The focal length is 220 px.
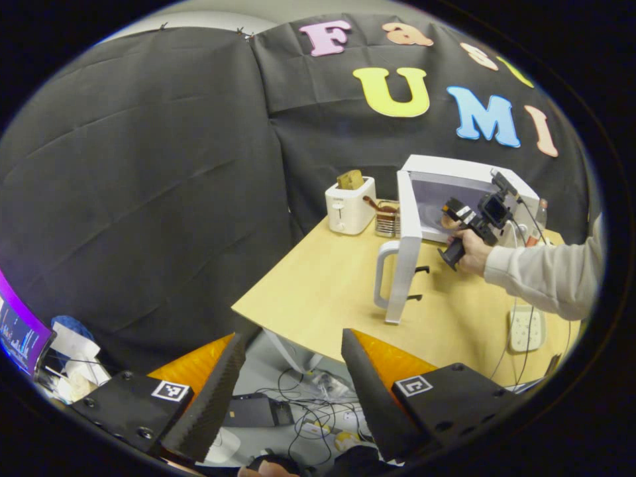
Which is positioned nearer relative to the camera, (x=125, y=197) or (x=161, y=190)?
(x=125, y=197)

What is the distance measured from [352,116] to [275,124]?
1.384ft

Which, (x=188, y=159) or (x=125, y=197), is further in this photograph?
(x=188, y=159)

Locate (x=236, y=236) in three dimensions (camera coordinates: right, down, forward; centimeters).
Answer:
(-37.7, -1.3, 93.1)

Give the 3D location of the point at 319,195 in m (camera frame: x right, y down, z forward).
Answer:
(0.013, -0.279, 1.177)

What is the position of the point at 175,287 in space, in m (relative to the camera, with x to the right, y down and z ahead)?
(-0.571, 0.230, 0.689)

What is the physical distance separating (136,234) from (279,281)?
1.773 feet

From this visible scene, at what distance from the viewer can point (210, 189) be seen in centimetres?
76.2

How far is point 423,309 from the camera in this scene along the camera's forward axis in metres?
0.458

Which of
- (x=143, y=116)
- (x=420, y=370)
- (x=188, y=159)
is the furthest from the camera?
(x=188, y=159)

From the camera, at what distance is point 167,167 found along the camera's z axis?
57.9 cm

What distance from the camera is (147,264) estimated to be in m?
0.575

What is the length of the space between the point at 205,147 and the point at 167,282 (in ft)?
2.104

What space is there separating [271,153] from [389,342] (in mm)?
1057

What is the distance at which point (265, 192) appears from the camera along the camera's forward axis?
1036mm

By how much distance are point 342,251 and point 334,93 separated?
87.1 cm

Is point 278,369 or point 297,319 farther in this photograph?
point 278,369

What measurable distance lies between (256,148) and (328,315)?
0.896 metres

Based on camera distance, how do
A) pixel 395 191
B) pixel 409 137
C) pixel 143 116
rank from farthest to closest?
pixel 395 191 → pixel 409 137 → pixel 143 116

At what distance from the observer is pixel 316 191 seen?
1.170 metres

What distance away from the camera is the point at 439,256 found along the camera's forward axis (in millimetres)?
613

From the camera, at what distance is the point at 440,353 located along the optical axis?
0.336 m

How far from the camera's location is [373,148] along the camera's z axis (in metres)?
0.946
